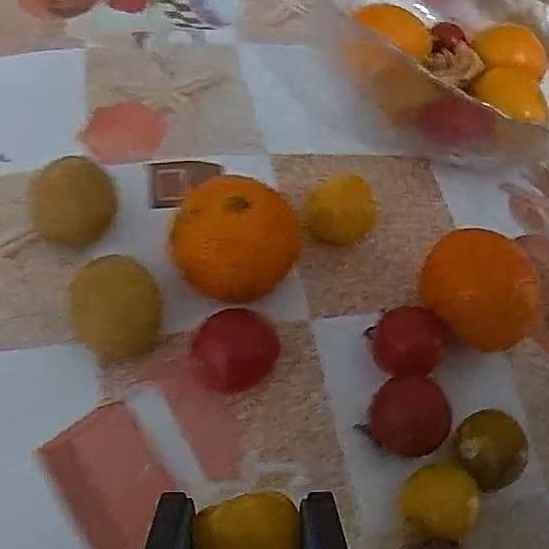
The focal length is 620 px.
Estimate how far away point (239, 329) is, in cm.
16.0
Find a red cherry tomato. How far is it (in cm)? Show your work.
Position in the image: (233, 343)
Edge pixels: (195, 368), (274, 329)
Span in pixels = sqrt((274 - 195)**2 + (368 - 329)**2) = 88 px
Actual span ~ 2.3 cm
Distance from the camera = focal length * actual span / span in pixels = 620 * 2.3 / 88 = 16.2 cm
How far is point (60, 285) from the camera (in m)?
0.18
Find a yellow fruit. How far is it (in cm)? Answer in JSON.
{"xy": [244, 542], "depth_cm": 11.0}
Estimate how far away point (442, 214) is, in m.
0.21
